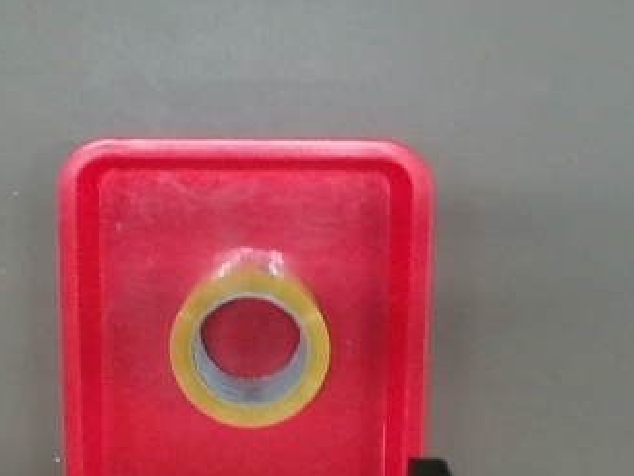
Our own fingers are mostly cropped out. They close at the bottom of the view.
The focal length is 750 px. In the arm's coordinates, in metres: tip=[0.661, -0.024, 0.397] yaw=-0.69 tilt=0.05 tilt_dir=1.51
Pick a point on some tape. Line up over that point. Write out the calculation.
Tape: pixel (250, 355)
Where the gripper would land: (238, 240)
Gap right in the picture ~ 0.008 m
Gap up in the picture ~ -0.088 m
Picture right, in the arm's axes = (cos(yaw), sin(yaw)) = (cos(-0.69), sin(-0.69)) = (0.771, -0.637)
Picture up, in the arm's axes = (-sin(yaw), cos(yaw)) = (0.637, 0.771)
Move = gap right * picture right + gap up * picture up = 0.008 * (0.771, -0.637) + (-0.088) * (0.637, 0.771) = (-0.050, -0.073) m
New position = tip + move = (0.661, -0.024) + (-0.050, -0.073) = (0.611, -0.097) m
Distance to move = sqrt((-0.050)**2 + (-0.073)**2) = 0.088 m
Lined up to begin with (within 0.02 m)? 0.088 >= 0.02, so no
